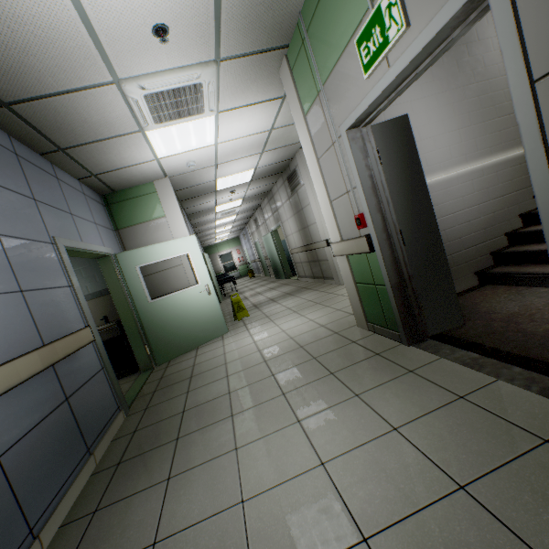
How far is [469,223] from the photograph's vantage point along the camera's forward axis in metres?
3.90

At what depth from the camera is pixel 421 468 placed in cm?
147

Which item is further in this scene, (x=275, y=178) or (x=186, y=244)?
(x=275, y=178)

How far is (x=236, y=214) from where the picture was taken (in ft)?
42.1

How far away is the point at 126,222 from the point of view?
222 inches

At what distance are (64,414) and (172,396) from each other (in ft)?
4.21

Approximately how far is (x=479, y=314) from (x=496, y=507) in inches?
88.8

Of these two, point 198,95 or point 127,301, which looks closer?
point 198,95

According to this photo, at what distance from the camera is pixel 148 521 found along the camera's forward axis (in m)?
1.70

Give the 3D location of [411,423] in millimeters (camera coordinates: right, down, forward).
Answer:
(850, 928, 1811)

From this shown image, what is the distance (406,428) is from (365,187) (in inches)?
77.8

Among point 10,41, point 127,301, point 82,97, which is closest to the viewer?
point 10,41

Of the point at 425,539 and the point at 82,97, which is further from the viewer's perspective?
the point at 82,97

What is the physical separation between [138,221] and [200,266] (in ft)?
4.90

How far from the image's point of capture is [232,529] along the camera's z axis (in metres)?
1.47

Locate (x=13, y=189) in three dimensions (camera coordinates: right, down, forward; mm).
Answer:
(-2490, -803, 2783)

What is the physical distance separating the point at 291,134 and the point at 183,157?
210cm

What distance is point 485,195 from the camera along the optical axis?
12.9 ft

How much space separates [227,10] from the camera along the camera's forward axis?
2481mm

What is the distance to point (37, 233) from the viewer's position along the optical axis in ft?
9.57

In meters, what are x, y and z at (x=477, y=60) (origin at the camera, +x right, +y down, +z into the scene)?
(2.62, -2.76, 3.88)

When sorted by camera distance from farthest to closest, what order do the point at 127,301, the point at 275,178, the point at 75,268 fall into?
the point at 275,178
the point at 75,268
the point at 127,301

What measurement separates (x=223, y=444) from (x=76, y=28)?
3299mm
